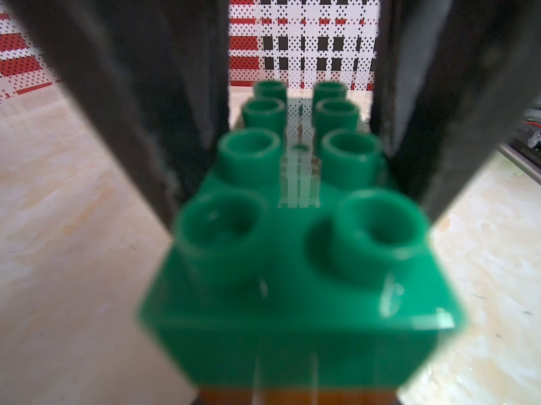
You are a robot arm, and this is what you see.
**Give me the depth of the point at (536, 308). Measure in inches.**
Approx. 4.3 inches.

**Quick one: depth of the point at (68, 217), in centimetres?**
Approx. 18.7 centimetres.

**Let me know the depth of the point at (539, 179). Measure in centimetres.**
Approx. 18.6 centimetres.

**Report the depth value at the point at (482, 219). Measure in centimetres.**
Approx. 15.6 centimetres.

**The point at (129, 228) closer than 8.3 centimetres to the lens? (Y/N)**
N.

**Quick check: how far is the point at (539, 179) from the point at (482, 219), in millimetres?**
Approx. 100 millimetres.

